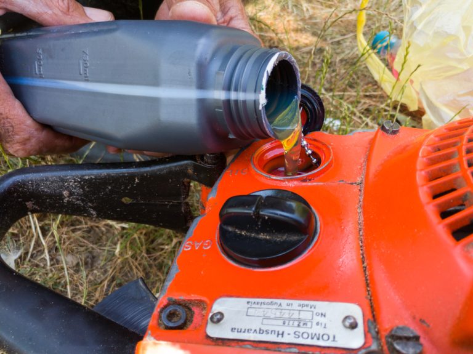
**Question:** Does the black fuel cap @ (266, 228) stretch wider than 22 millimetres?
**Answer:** Yes

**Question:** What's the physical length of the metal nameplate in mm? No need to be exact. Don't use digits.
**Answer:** Fifty-nine millimetres

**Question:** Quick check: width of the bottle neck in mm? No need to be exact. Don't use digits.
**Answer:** Forty-three millimetres

